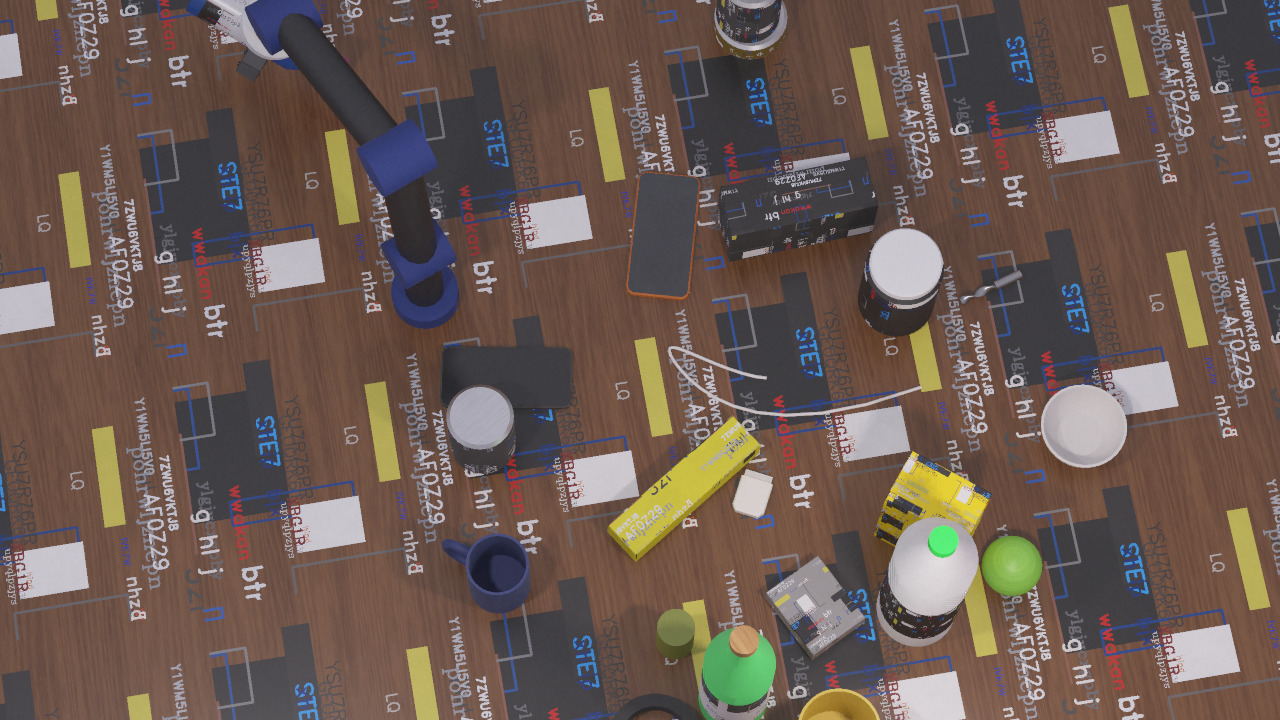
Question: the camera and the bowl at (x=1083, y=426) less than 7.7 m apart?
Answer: Yes

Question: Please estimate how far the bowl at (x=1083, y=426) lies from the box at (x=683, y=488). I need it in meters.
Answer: 0.46 m

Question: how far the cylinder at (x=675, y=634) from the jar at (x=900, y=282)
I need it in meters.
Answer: 0.46 m

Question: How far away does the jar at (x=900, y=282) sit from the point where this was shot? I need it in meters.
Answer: 3.62 m

